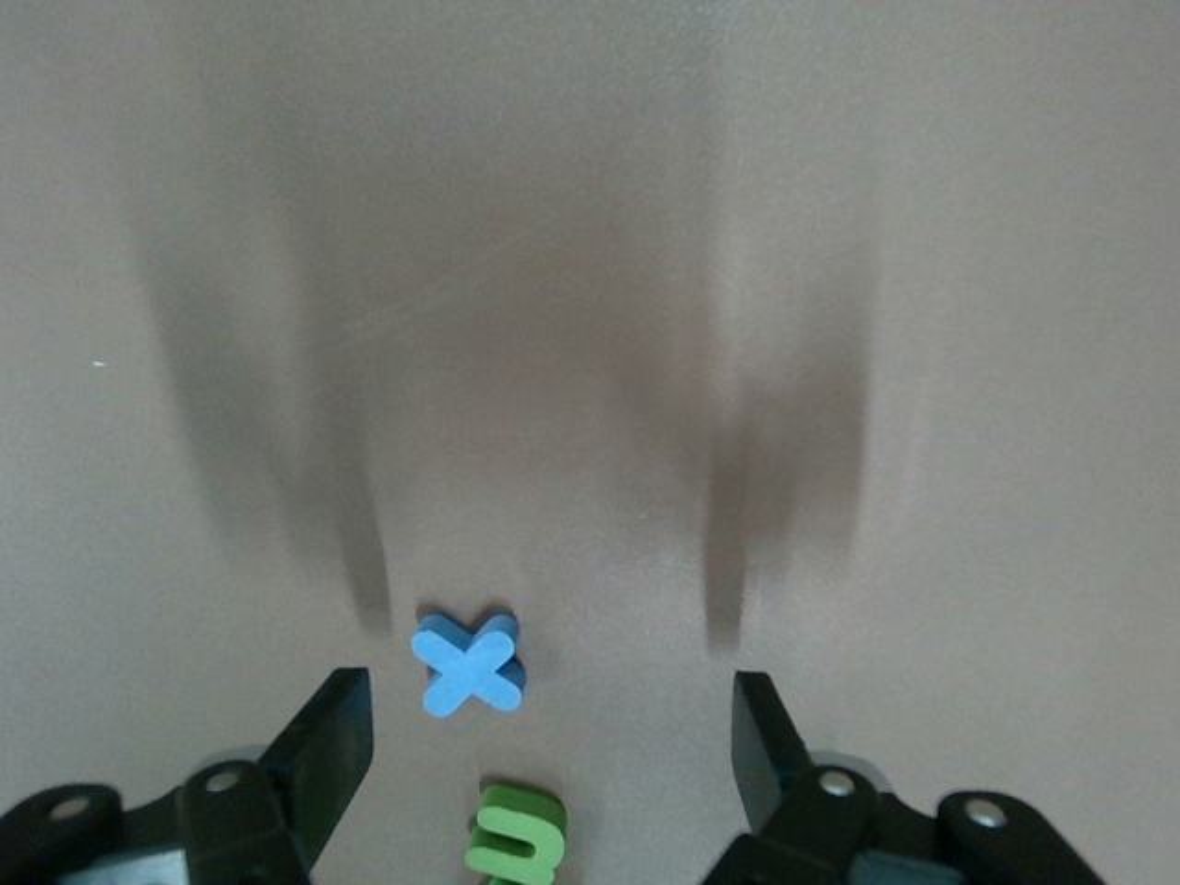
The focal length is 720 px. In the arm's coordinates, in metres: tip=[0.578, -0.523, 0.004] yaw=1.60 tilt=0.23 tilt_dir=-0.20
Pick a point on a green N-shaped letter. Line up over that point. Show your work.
Green N-shaped letter: at (519, 839)
Spot straight below the gripper: (556, 687)
Error right in the image ≈ -0.011 m
Error up in the image ≈ -0.047 m
Image right, in the arm's axes = (cos(yaw), sin(yaw)) = (cos(1.60), sin(1.60)) = (-0.029, 1.000)
Image up, in the arm's axes = (-sin(yaw), cos(yaw)) = (-1.000, -0.029)
Move = error right × image right + error up × image up = -0.011 × (-0.029, 1.000) + (-0.047) × (-1.000, -0.029) = (0.047, -0.010) m
Target = tip + move = (0.578, -0.523) + (0.047, -0.010) = (0.625, -0.533) m
Distance to move = √(0.047² + (-0.010)²) = 0.048 m
Lined up before moving (within 0.02 m)? 0.048 ≥ 0.02, so no
